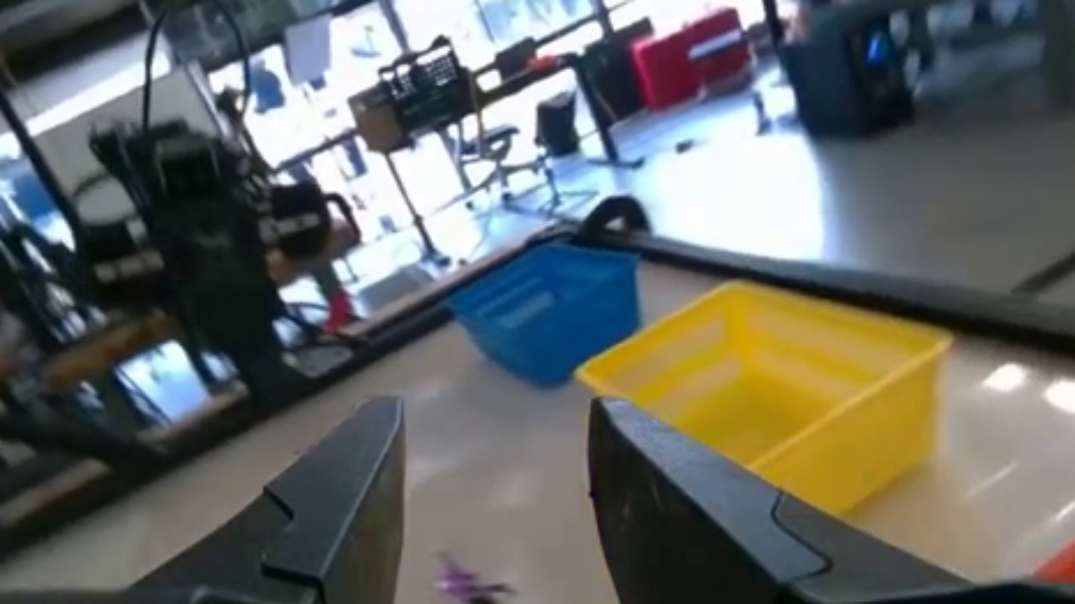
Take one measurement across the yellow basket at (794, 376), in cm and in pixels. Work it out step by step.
True size ≈ 16.3 cm
Edge pixels: (603, 353), (935, 433)
Apparent size = √((935 − 603)² + (433 − 353)²) = 342 px
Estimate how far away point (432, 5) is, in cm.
351.3
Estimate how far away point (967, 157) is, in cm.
263.5
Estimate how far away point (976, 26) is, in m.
3.413
